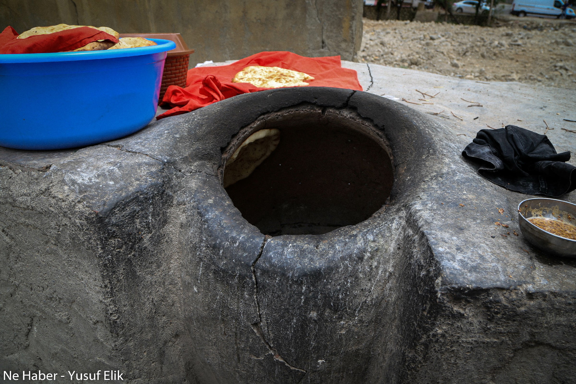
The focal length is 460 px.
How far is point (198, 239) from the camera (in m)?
0.87
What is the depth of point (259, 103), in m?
1.09
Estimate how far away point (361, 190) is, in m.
1.41
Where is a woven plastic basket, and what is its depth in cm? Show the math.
Location: (171, 60)
Edge pixels: (158, 33), (183, 87)
Span in pixels = sqrt((183 - 158)**2 + (87 - 33)**2) = 60 px
True span ~ 17.5 cm
Distance from the camera = focal length * true span / span in pixels = 460 * 17.5 / 60 = 134.2 cm
